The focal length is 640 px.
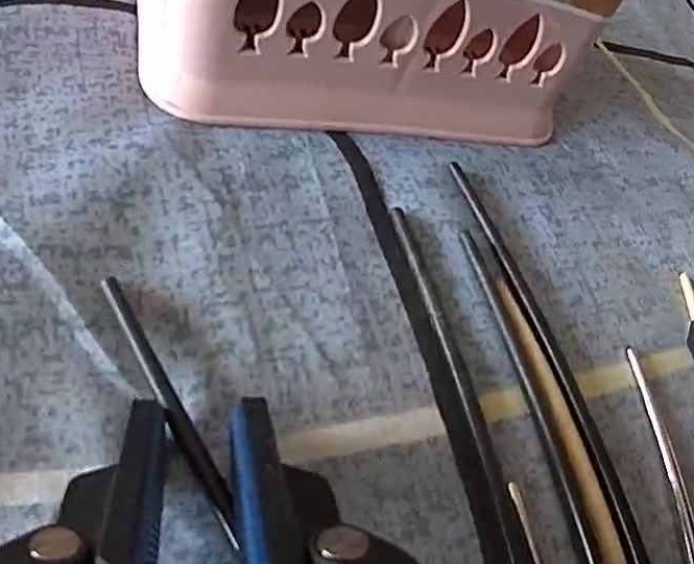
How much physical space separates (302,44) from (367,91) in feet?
0.088

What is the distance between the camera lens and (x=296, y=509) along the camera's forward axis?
3.65 inches

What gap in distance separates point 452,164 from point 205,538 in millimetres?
128

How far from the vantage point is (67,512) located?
3.33 inches

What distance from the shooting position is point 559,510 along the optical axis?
143 mm

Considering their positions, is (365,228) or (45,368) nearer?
(45,368)

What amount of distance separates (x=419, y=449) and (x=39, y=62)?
0.150m

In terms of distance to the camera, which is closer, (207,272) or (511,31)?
(207,272)

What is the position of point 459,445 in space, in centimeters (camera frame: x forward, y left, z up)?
(14.4, -2.7, -3.7)

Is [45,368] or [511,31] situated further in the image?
[511,31]

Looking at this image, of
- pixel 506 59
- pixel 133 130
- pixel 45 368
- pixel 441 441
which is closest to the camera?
pixel 45 368

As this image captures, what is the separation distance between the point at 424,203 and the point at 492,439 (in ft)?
0.227

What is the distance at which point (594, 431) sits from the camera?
0.157m

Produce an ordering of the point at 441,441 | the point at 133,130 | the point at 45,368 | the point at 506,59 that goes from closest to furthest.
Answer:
the point at 45,368
the point at 441,441
the point at 133,130
the point at 506,59

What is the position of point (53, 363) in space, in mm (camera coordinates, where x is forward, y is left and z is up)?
(121, 59, -17)

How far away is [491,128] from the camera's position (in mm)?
211

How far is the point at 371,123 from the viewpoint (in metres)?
0.195

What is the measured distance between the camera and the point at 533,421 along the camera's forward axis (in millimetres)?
154

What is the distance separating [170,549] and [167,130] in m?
0.110

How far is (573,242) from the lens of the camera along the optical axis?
7.69 inches

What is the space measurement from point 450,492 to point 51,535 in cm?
8.8

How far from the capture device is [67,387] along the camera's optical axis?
119 millimetres

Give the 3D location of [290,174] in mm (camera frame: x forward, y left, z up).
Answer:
(171, 15, 29)
